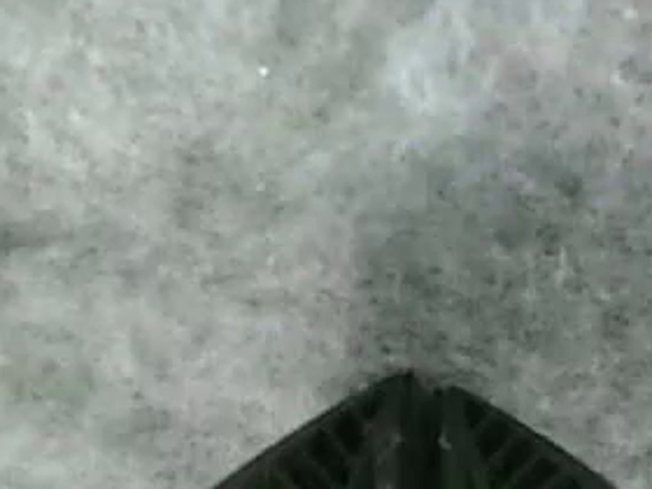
### Report the depth value at the surface at (592, 124).
~4.3 in

### Give the depth of the surface at (585, 210) relative to the camera.
~4.4 in

### Compute the depth of the surface at (282, 199) in camera coordinates.
~4.5 in

### How far apart are the surface at (59, 3) and the surface at (282, 199) in real space, point to point?
~1.2 in

### Estimate the camera's range to the surface at (101, 471).
~4.9 in

### How much is the distance from the surface at (54, 410) to the surface at (592, 124)?
~2.6 in

### What's the camera's distance to the surface at (203, 394)?
~4.8 in

### What's the z-distance of the surface at (54, 410) from the camera?
~4.9 in

